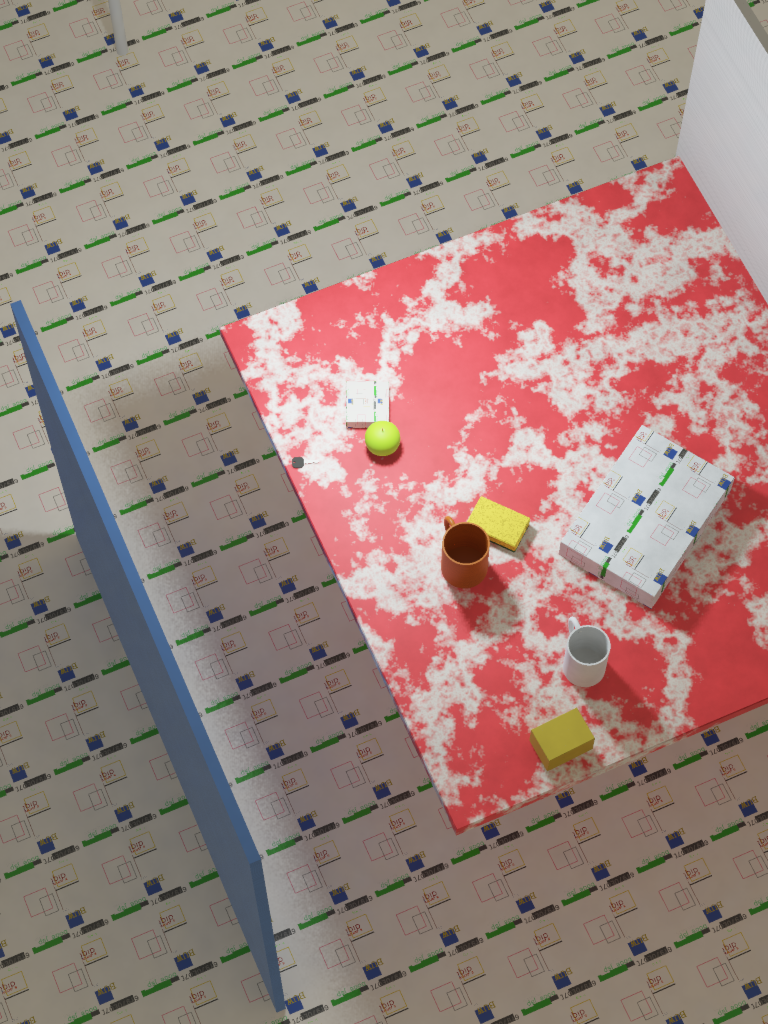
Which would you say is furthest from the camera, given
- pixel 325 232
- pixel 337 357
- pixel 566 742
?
pixel 325 232

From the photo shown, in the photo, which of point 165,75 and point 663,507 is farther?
point 165,75

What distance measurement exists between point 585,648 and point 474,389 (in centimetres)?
56.8

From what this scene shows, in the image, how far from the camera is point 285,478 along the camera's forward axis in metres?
5.01

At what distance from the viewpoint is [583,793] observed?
15.386 ft

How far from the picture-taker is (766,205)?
426.2 cm

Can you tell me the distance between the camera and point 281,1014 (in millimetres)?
4491

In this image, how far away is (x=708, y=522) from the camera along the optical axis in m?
4.22

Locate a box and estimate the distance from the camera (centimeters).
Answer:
[562,739], 399.0 centimeters

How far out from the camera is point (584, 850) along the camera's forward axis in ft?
15.21

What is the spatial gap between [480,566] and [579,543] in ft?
0.63

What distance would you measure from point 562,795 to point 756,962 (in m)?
0.51

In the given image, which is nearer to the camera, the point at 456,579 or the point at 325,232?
the point at 456,579

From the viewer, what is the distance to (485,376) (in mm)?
4371

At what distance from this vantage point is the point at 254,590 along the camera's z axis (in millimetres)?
4891

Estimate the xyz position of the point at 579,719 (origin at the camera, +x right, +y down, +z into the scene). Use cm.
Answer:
(34.2, 36.3, 400.6)

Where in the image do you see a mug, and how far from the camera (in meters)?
[464, 553], 4.203 meters

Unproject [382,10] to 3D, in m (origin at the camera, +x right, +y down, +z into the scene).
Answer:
(-0.004, -1.221, 5.568)

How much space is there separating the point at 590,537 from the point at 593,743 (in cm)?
38.8
